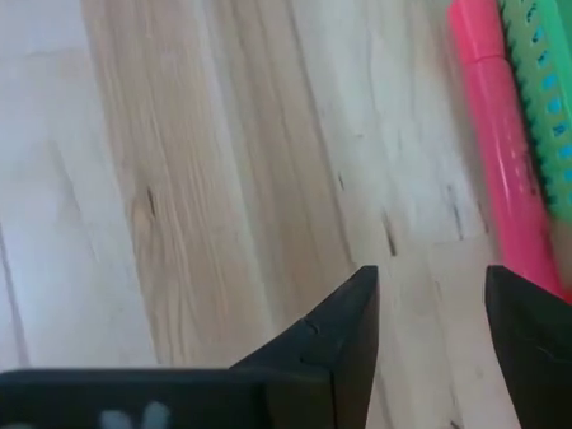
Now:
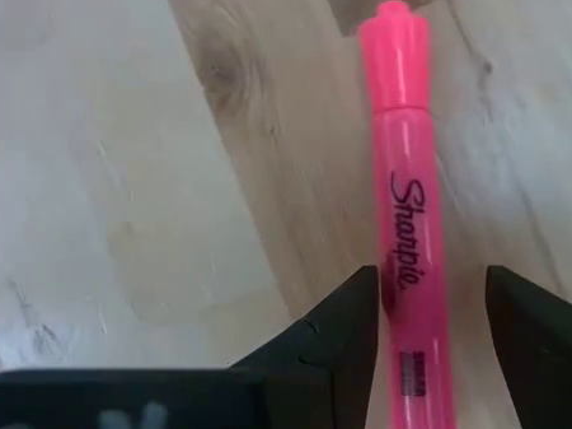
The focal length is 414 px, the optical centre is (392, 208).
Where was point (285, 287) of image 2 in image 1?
[94, 51]
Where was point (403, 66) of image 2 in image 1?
out of view
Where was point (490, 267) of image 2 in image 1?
on the gripper
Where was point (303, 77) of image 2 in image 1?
out of view
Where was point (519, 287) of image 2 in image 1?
on the gripper
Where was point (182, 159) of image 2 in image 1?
out of view
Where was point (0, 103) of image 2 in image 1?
out of view
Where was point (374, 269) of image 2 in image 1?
on the gripper
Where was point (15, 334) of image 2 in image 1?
out of view
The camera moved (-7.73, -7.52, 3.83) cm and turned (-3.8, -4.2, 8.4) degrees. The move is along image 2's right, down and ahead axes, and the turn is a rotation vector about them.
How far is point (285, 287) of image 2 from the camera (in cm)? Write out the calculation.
Same point in image 1: (94, 51)
Lens distortion: small
With the camera's turn undone = (94, 51) rotated by (3.8, 4.2, -8.4) degrees = (111, 70)
Parallax in y = 70 − 287 = -217 px
Pixels from centre = 70 − 208 = -138 px
Depth = (focal length × move down − pixels from centre × move ahead) / parallax = (414 × (-7.52) − (-138) × 3.83) / (-217) = (-3113.28 − (-528.54)) / (-217) = -2584.74 / (-217) = 11.9 cm
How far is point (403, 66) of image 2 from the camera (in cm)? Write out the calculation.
Same point in image 1: out of view, so can't triangulate
Depth ≈ 10.4 cm
